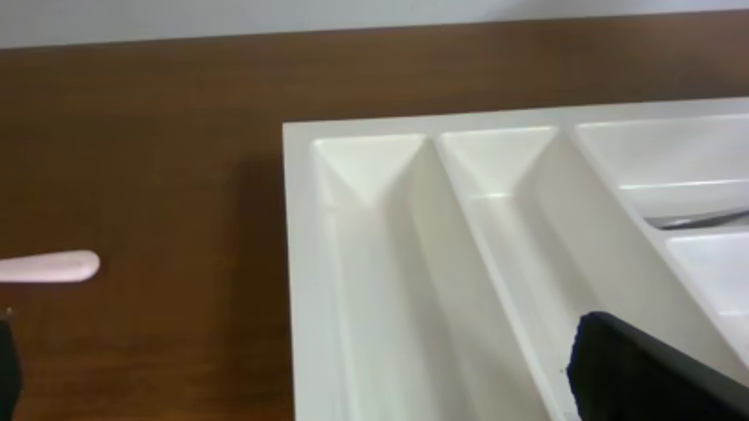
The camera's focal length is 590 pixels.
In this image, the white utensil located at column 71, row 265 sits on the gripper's left.
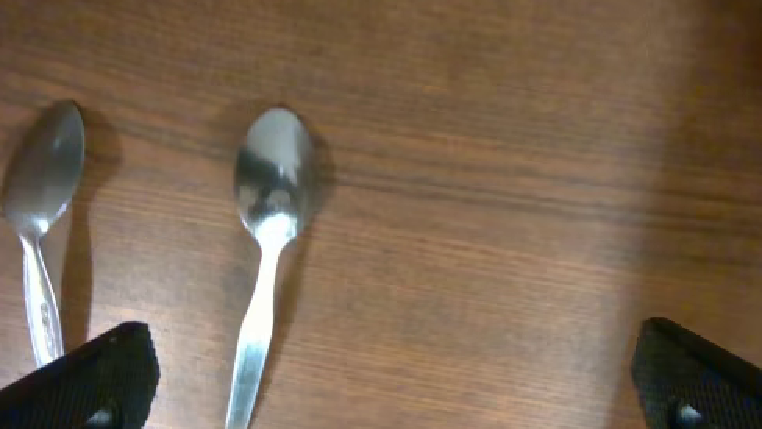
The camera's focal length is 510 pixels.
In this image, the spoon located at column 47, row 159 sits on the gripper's left.
